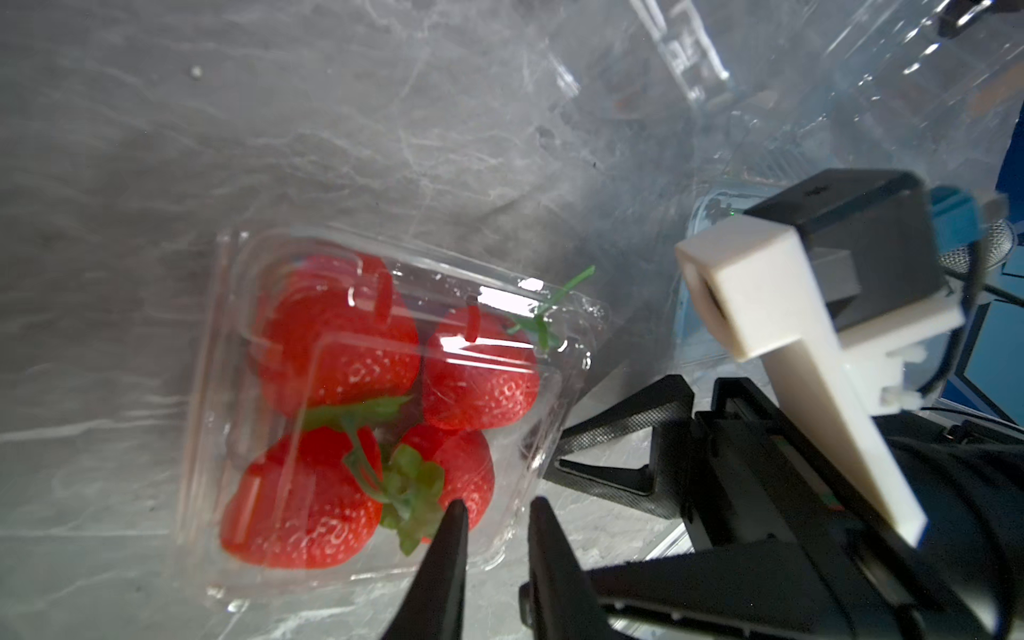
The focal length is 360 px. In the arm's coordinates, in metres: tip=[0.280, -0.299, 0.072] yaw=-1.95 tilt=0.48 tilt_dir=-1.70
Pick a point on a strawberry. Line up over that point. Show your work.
Strawberry: pixel (300, 518)
Spot straight below the gripper: (458, 438)
Error right in the image ≈ -0.049 m
Error up in the image ≈ -0.003 m
Image right, in the arm's axes = (cos(yaw), sin(yaw)) = (cos(-1.95), sin(-1.95)) = (-0.370, -0.929)
Image up, in the arm's axes = (-sin(yaw), cos(yaw)) = (0.929, -0.370)
Move = error right · image right + error up · image up = -0.049 · (-0.370, -0.929) + (-0.003) · (0.929, -0.370) = (0.015, 0.047) m
Target = tip + move = (0.280, -0.299) + (0.015, 0.047) = (0.295, -0.252) m
Distance to move = √(0.015² + 0.047²) = 0.049 m
Lined up before moving (within 0.02 m)? 0.049 ≥ 0.02, so no
